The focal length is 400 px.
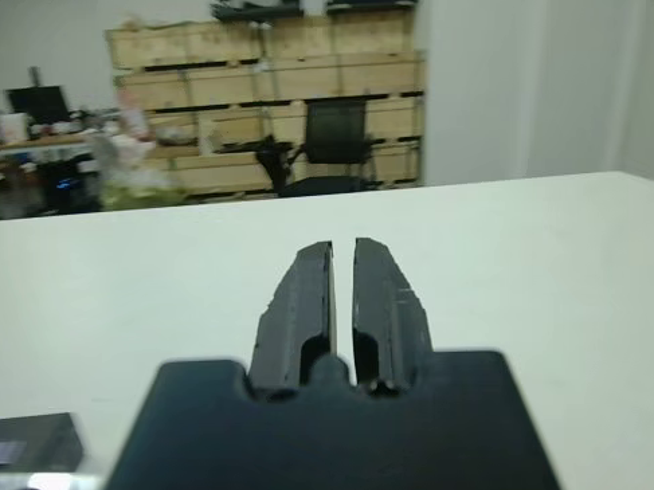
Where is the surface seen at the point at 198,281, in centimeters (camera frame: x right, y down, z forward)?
(-11.8, 3.4, 37.0)

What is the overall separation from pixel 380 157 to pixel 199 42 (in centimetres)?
147.3

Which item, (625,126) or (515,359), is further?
(625,126)

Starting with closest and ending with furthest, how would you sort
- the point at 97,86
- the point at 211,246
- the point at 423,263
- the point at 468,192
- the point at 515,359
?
the point at 515,359 → the point at 423,263 → the point at 211,246 → the point at 468,192 → the point at 97,86

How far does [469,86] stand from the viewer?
240.4 centimetres

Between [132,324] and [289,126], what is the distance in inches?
103.83

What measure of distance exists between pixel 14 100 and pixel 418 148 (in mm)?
3047

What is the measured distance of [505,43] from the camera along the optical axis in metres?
2.255

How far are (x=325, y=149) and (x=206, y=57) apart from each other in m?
1.130

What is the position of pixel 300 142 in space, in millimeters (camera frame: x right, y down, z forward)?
(-179, -684, 2728)

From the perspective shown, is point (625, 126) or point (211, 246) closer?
point (211, 246)

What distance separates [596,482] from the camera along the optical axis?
14.7cm

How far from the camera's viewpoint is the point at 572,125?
220.6 cm

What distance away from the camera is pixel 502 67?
2.301 metres

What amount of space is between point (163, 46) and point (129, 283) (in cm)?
300.7

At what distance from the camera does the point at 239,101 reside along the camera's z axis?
9.172ft

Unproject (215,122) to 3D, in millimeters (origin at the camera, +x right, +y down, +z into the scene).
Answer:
(-768, -842, 2837)

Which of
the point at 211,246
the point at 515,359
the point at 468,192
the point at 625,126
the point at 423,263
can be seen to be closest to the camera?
the point at 515,359

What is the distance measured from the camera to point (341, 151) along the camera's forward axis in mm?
2514

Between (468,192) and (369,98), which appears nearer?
(468,192)

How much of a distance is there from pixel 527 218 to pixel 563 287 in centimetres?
19.0

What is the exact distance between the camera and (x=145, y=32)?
284.9cm

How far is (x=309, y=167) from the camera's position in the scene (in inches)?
105.87
